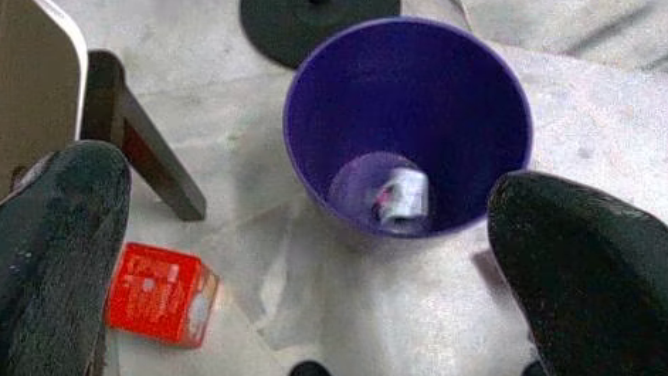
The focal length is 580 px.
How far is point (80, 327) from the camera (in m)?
0.081
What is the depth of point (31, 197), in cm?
7.5
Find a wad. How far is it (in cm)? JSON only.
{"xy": [400, 196], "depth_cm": 83.1}
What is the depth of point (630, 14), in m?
0.969
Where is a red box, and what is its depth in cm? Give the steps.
Pixel: (162, 295)
Edge pixels: (151, 339), (176, 251)
Size in the image = √((176 − 151)² + (339 − 251)²) = 91 px
Actual size ≈ 11.3 cm
Depth = focal length × actual size ÷ size in the image = 580 × 11.3 ÷ 91 = 72.0 cm
